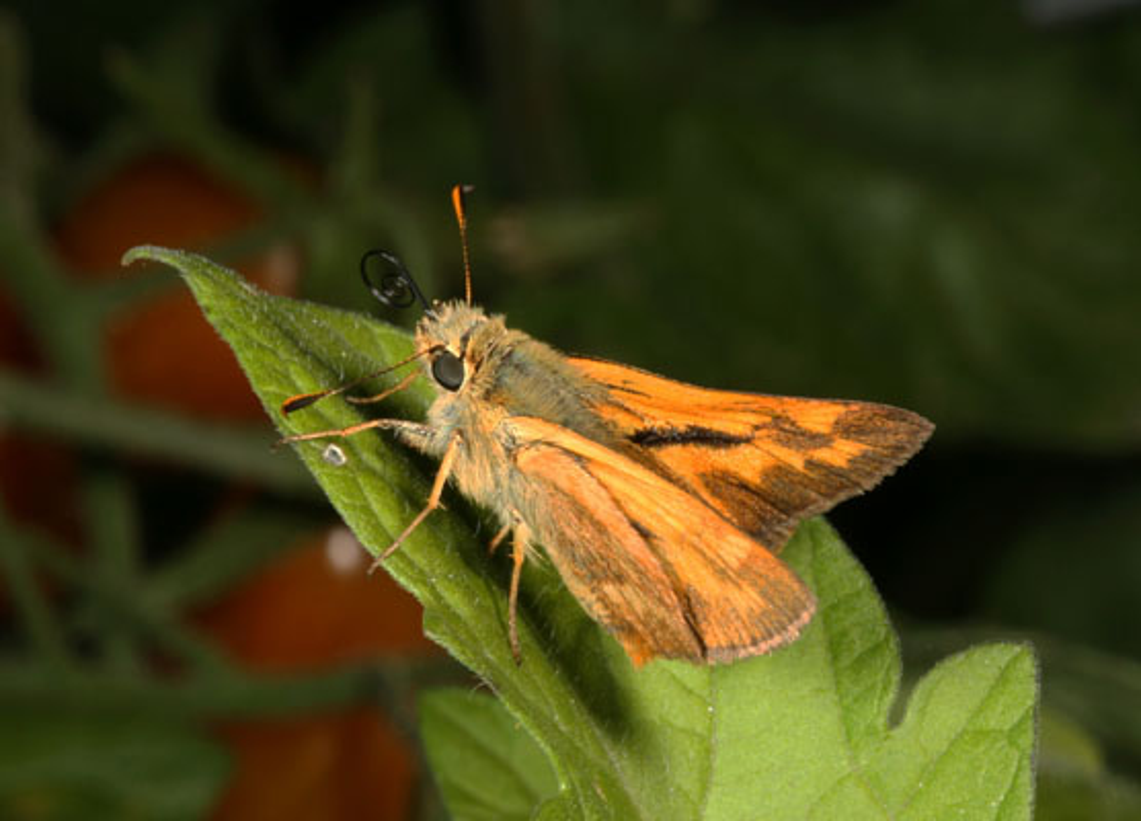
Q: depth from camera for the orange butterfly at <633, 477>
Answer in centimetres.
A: 8.2
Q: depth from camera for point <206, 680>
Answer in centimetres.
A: 11.9
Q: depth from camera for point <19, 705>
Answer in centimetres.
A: 11.7
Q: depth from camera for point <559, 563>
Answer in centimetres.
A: 8.2
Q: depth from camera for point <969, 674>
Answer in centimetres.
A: 7.8
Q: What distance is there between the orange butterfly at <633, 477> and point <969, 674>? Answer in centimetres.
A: 1.4
